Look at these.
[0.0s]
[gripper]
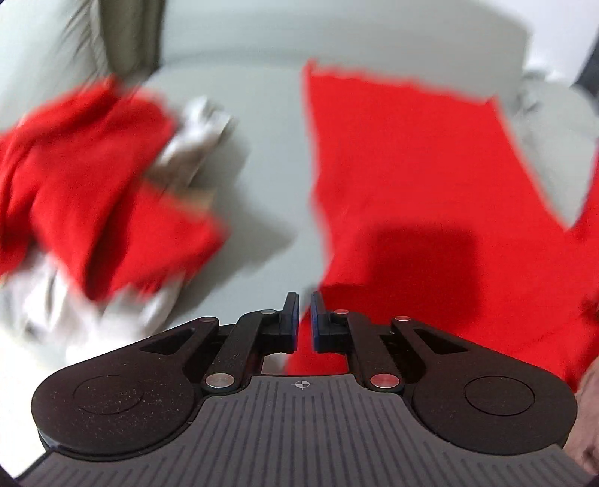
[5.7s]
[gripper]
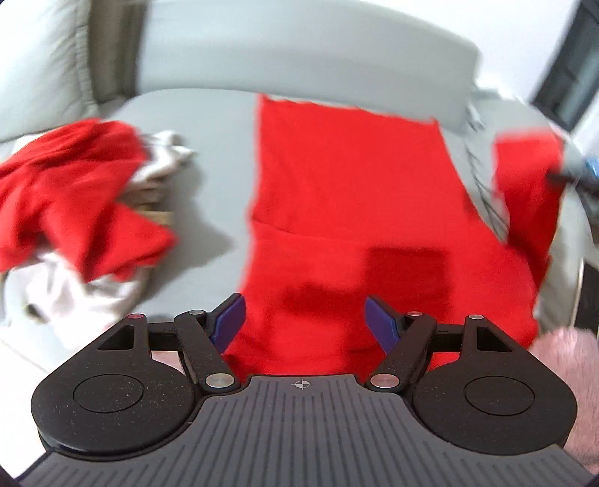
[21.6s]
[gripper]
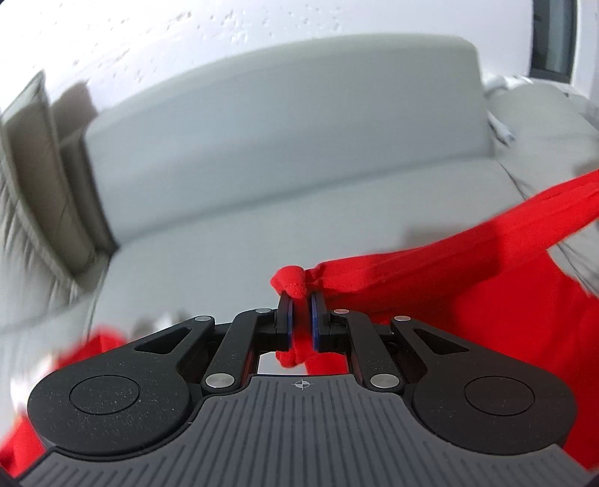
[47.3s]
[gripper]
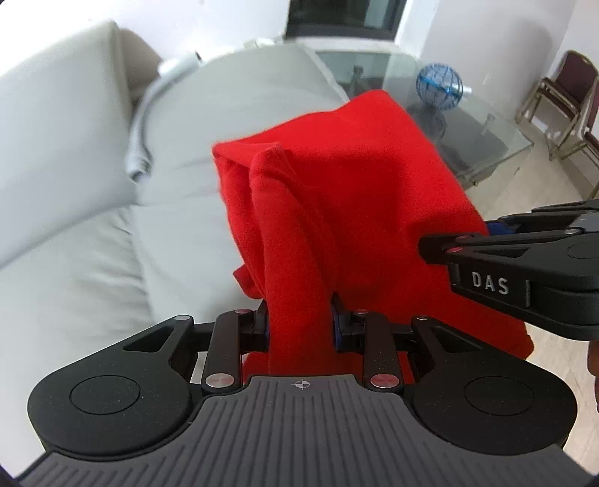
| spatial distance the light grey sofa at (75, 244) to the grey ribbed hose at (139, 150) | 147 mm |
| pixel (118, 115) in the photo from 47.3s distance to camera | 275 mm |
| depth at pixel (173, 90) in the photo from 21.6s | 424 mm |
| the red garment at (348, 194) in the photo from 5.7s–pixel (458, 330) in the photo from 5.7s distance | 319 mm |
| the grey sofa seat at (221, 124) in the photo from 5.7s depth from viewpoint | 473 mm |
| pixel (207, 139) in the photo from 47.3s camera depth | 261 mm |
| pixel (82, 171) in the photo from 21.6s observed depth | 445 mm |
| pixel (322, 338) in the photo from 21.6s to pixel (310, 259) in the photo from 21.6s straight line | 297 mm |
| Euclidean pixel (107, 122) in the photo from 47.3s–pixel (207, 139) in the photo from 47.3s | 158 mm |
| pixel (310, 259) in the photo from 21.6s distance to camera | 391 mm |
